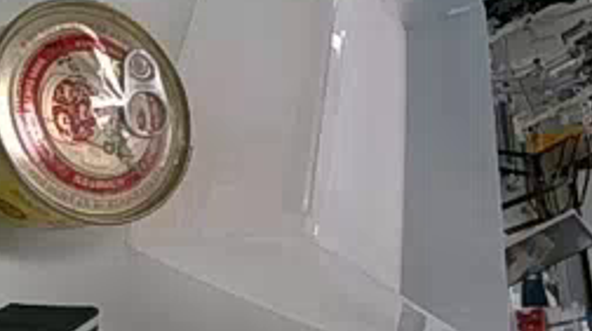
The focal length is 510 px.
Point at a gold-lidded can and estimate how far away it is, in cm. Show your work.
Pixel: (64, 127)
Edges: (63, 1), (63, 226)
Apparent size = 226 - 1 = 225 px
True size ≈ 7.2 cm
Depth = focal length × true size / apparent size = 510 × 7.2 / 225 = 16.3 cm
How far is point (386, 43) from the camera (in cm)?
49.1
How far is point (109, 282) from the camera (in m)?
0.19
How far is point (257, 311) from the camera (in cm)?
26.4
